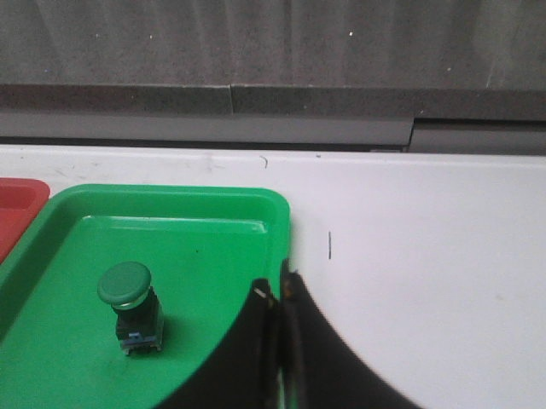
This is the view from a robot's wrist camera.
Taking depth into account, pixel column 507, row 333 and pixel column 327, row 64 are fourteen inches apart.
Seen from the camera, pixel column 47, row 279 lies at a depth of sixteen inches.
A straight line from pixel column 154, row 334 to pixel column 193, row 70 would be thirteen inches long.
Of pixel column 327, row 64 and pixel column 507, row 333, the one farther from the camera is pixel column 327, row 64.
